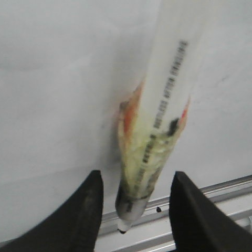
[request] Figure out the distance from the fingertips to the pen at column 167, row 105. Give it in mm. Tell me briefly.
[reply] Measured from the fingertips, the pen at column 167, row 105 is 55 millimeters away.
